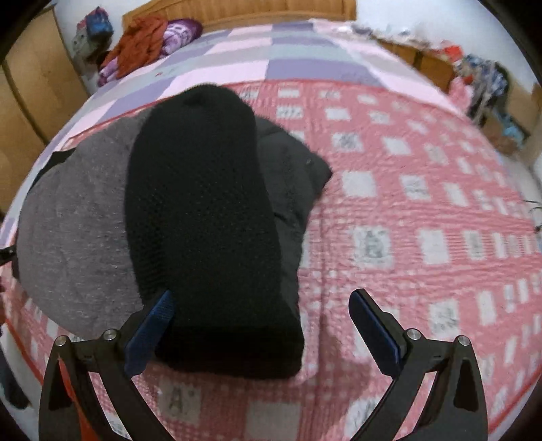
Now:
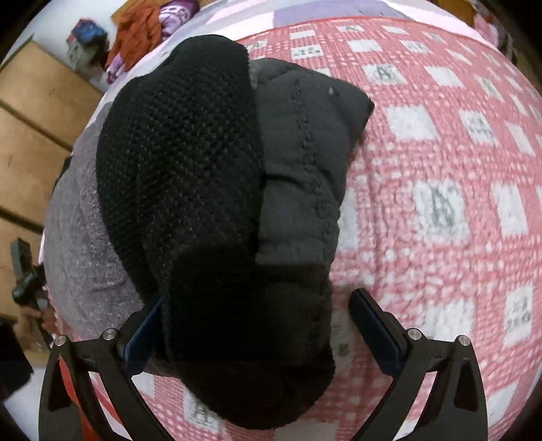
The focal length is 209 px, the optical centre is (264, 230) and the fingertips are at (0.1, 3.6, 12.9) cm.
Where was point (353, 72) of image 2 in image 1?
[322, 138]
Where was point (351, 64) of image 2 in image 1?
[322, 131]
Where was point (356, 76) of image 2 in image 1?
[324, 142]
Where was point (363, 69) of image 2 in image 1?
[331, 136]
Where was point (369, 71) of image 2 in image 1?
[336, 139]
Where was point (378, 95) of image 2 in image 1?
[337, 161]
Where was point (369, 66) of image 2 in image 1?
[336, 134]
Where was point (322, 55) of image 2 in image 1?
[301, 119]
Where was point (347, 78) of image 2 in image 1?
[316, 143]
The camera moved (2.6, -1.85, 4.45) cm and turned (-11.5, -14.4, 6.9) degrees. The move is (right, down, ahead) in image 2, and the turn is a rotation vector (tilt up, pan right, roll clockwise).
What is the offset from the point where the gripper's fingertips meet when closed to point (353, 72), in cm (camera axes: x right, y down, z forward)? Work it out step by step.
In image 1: (322, 138)
Lens distortion: too large to triangulate
Depth ≈ 15.5 cm
Right of the camera ≈ 9.1 cm
Down from the camera ≈ -16.2 cm
Offset = (right, down, depth) - fingertips = (9.1, -16.2, 15.5) - (0.1, 3.6, 12.9) = (9.0, -19.8, 2.6) cm
Would closing now pinch that exact spot? no
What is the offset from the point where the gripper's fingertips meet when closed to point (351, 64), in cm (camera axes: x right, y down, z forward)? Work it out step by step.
In image 1: (322, 131)
Lens distortion: too large to triangulate
Depth ≈ 16.0 cm
Right of the camera ≈ 9.5 cm
Down from the camera ≈ -18.1 cm
Offset = (right, down, depth) - fingertips = (9.5, -18.1, 16.0) - (0.1, 3.6, 12.9) = (9.4, -21.7, 3.1) cm
Would closing now pinch that exact spot? no
